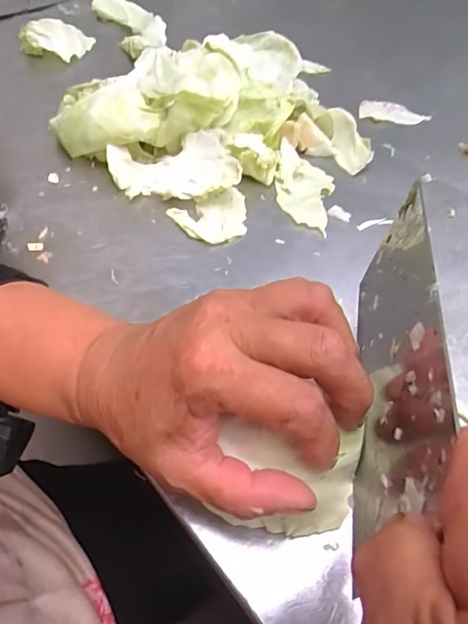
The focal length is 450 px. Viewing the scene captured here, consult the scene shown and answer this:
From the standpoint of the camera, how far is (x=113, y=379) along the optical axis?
0.649 feet

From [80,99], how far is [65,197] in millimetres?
100

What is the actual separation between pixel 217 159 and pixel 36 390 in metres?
0.235

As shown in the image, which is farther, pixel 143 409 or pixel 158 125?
pixel 158 125

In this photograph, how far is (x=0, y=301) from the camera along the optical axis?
226mm

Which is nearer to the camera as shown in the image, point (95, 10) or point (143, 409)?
point (143, 409)

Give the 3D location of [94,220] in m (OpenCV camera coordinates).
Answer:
(-0.106, -0.070, 0.341)

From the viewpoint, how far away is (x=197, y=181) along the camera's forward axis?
1.187 feet

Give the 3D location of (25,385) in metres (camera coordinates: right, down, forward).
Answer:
(-0.099, 0.035, 0.212)

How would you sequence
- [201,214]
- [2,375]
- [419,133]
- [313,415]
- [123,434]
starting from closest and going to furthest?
[313,415], [123,434], [2,375], [201,214], [419,133]

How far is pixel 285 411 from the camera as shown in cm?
16.6

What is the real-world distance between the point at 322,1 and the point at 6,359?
0.740m

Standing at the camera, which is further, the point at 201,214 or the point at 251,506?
the point at 201,214

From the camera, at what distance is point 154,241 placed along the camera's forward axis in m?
0.333

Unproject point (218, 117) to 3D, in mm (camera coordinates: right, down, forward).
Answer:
(-13, -169, 389)

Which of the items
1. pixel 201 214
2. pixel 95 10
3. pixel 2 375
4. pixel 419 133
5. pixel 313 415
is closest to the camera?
pixel 313 415

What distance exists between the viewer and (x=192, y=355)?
0.168 meters

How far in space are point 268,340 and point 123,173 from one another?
9.86 inches

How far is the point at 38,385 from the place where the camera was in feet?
0.693

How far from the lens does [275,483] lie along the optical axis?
18.4cm

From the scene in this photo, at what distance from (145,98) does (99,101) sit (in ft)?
0.127

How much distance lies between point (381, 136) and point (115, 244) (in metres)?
0.312

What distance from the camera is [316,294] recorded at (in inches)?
7.36
